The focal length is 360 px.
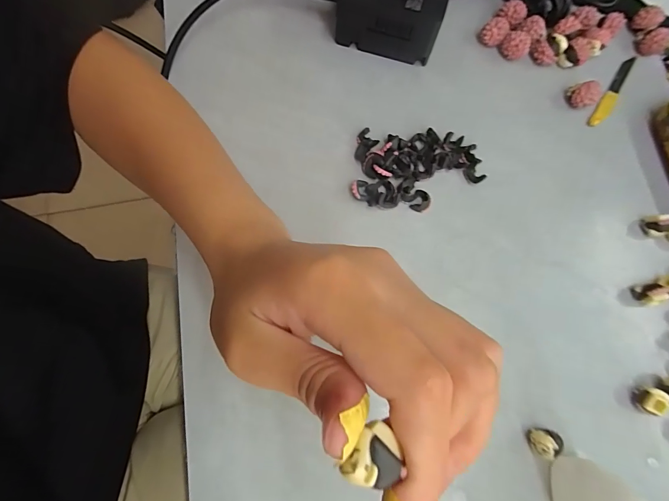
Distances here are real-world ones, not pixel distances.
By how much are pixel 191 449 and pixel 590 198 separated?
31.7cm

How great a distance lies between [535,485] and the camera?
215 millimetres

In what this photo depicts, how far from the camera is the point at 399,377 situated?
0.089 m

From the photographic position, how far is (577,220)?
0.844 feet

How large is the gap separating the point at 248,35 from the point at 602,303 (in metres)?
0.334

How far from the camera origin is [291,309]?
108 mm

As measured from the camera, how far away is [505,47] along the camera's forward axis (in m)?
0.286

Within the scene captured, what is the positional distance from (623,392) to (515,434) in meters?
0.080

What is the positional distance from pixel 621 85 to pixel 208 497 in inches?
16.42

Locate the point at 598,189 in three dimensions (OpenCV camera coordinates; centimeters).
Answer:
(19.4, -4.5, 26.3)

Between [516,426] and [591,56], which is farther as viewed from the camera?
[591,56]

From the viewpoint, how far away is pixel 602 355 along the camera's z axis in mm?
240

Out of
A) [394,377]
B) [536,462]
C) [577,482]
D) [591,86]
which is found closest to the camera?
[394,377]

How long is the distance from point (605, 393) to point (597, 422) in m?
0.019

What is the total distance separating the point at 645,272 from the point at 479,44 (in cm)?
21.7

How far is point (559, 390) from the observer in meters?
0.234

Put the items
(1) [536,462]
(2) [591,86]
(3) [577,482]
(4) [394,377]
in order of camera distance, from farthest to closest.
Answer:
(2) [591,86] → (1) [536,462] → (3) [577,482] → (4) [394,377]

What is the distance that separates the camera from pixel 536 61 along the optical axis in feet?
0.954

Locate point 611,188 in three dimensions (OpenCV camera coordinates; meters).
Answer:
(0.204, -0.046, 0.264)

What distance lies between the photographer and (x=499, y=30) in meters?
0.282

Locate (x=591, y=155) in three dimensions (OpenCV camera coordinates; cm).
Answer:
(19.4, -7.2, 27.1)

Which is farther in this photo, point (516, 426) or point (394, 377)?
point (516, 426)

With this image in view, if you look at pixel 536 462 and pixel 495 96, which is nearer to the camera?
pixel 536 462
